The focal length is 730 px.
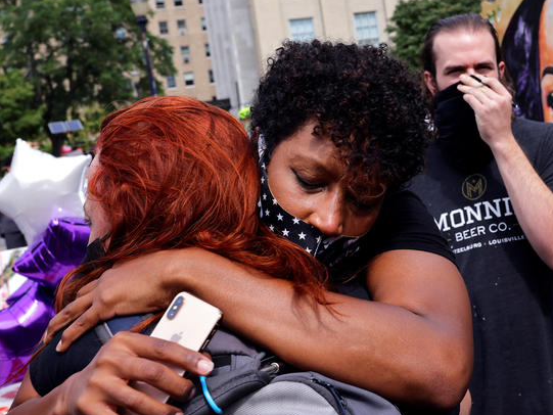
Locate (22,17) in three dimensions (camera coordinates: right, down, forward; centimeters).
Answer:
(-1311, -982, 3847)

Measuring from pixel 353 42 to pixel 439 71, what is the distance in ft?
4.41

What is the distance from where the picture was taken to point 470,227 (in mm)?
2468

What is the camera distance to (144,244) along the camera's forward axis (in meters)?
1.39

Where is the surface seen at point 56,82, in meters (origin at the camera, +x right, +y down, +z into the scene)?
(-12.33, -7.04, 41.68)

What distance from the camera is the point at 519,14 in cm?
718

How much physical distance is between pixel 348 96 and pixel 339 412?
56 cm

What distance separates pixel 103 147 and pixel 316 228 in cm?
44

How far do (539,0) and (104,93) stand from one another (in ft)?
116

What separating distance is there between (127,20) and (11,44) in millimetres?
6313

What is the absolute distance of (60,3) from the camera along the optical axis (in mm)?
38031

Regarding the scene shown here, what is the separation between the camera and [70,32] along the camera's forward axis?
38.6 metres

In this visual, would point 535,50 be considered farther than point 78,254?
Yes

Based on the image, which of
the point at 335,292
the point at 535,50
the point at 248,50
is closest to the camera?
the point at 335,292

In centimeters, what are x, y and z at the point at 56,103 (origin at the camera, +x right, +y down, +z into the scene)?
(-1256, -594, 4245)

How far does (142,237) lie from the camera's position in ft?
4.61

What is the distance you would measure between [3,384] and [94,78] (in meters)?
38.6

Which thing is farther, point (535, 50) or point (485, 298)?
point (535, 50)

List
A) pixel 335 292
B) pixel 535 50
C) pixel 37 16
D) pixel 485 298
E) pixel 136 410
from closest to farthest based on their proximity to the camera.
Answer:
1. pixel 136 410
2. pixel 335 292
3. pixel 485 298
4. pixel 535 50
5. pixel 37 16

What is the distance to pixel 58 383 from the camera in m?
1.34

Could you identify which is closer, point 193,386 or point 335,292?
point 193,386

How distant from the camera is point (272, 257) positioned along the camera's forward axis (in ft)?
4.50

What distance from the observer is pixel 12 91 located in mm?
43223
